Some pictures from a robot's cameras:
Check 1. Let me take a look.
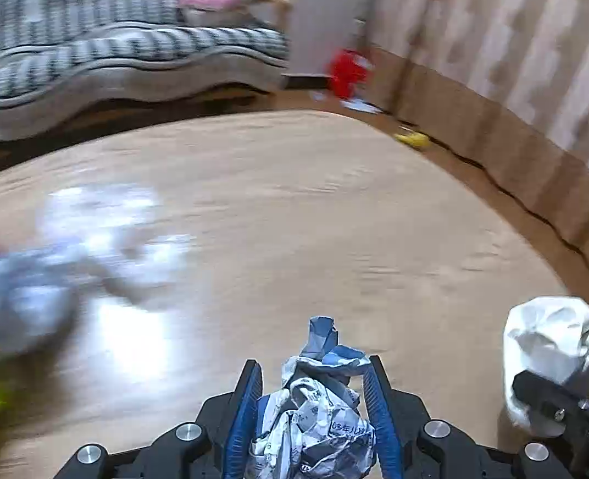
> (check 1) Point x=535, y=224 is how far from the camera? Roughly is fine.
approx. 141 centimetres
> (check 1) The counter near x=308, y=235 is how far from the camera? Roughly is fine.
approx. 30 centimetres
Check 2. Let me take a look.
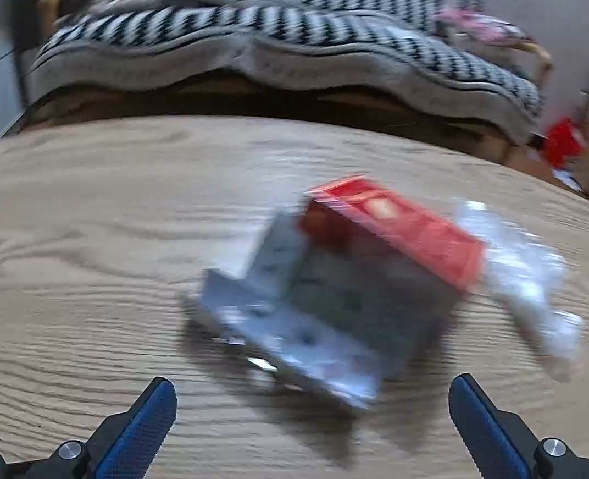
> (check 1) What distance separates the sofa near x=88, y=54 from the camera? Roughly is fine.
approx. 73 centimetres
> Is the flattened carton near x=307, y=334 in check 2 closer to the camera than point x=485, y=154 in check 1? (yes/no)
yes
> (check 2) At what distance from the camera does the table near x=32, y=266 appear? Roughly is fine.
approx. 19 centimetres
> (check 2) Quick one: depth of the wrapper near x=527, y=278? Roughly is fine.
approx. 22 centimetres
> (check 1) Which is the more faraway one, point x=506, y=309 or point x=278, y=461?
point x=506, y=309
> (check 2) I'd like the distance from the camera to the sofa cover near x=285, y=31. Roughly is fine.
approx. 76 centimetres
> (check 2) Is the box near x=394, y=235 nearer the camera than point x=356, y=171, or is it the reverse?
the box near x=394, y=235
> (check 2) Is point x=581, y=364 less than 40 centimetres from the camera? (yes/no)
yes
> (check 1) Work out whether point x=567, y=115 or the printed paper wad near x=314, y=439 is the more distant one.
point x=567, y=115
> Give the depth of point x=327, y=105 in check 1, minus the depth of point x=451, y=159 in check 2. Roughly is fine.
160 centimetres
